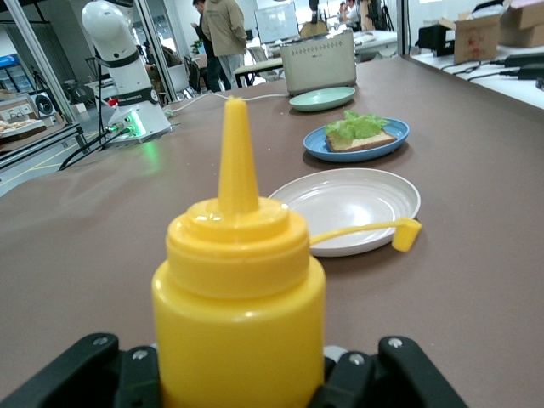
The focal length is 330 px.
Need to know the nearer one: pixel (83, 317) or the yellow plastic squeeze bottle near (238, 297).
The yellow plastic squeeze bottle near (238, 297)

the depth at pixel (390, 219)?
39.9 centimetres

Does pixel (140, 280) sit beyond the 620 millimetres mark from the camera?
Nope

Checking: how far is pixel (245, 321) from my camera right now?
7.9 centimetres

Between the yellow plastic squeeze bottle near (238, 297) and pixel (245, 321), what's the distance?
0.6 centimetres

